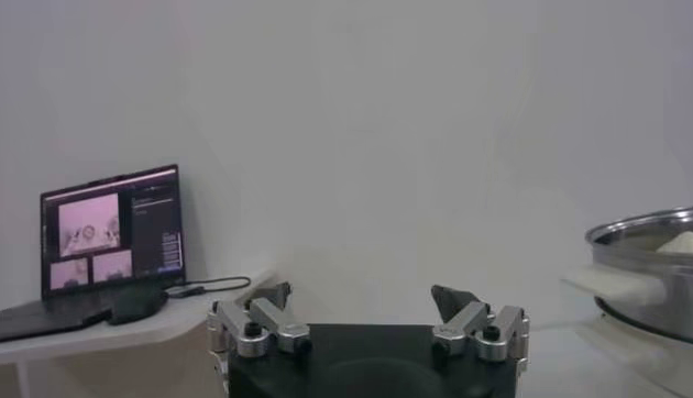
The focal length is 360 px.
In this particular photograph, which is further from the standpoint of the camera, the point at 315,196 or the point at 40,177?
the point at 40,177

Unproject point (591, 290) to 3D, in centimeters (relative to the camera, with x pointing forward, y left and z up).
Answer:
(32.8, -22.4, -8.4)

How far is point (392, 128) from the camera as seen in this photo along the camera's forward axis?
757 millimetres

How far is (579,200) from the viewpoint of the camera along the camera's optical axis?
68.7 centimetres

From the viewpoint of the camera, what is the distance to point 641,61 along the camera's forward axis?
673 millimetres

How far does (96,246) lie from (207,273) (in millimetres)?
255

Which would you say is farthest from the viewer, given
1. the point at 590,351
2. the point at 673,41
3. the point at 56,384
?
the point at 56,384

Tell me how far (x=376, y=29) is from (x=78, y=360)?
103.6cm

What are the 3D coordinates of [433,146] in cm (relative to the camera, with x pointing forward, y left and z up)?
(74.1, -17.8, 10.6)

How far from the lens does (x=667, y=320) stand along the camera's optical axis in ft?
0.98

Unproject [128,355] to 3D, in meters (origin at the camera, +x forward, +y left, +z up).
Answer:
(0.839, 0.514, -0.368)

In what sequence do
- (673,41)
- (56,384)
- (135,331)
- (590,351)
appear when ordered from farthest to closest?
(56,384)
(673,41)
(590,351)
(135,331)

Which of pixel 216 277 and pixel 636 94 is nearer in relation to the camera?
pixel 636 94

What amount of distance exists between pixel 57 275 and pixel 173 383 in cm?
36.2

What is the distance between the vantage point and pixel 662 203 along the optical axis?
64.9 cm

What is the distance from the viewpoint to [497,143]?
0.72 meters

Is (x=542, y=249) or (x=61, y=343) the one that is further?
(x=542, y=249)

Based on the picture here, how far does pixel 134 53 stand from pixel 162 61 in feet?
0.26

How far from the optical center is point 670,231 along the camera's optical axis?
0.44 m

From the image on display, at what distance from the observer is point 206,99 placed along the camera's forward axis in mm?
837

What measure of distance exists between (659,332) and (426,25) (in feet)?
2.16

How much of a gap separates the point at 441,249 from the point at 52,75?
3.399ft

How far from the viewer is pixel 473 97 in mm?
730
